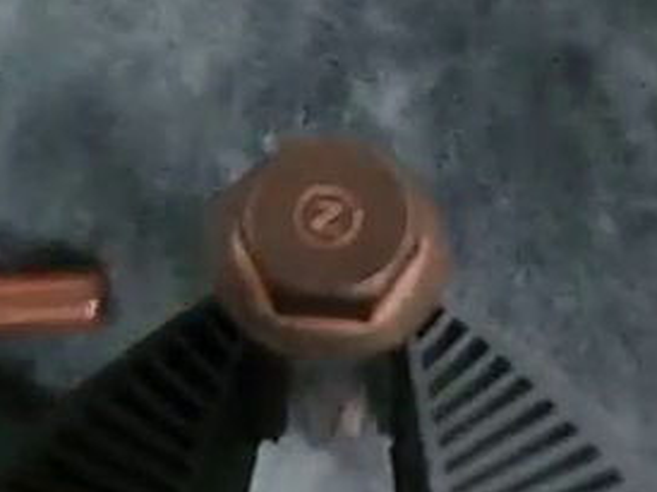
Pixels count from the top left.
Query: In terms of distance from the camera, by what margin does the surface at column 145, row 183 exceed the bolt @ column 327, row 241 in centimetres?
Result: 6.6
Query: In terms of distance from the camera, by what margin does the surface at column 262, row 490 exceed the surface at column 154, row 433 in centimetres?
Result: 6.5
Query: In terms of distance from the camera, by what margin does the surface at column 600, row 344 exceed the surface at column 552, row 423 in centimetres?
Result: 5.7
Query: Work out how far the surface at column 1, row 73 is from the camera's viewpoint. Give it in centimetres.
Result: 15.1
Query: So how far is the surface at column 145, row 183 from the bolt @ column 327, row 241 in centimetres?
Result: 7.1
Query: In three-dimensional space, how far apart are the surface at column 1, row 73 and the surface at column 552, row 423 in centimetres?
Result: 9.4
Query: What depth would a depth sensor at the camera report for the surface at column 643, row 150 in centimetres?
Result: 14.3
